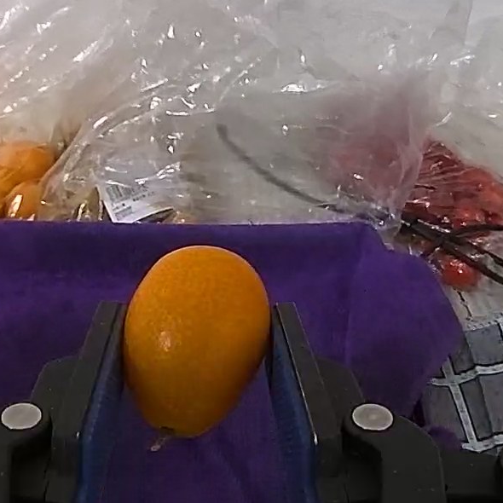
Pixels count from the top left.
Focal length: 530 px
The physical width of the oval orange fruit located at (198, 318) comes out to three centimetres.
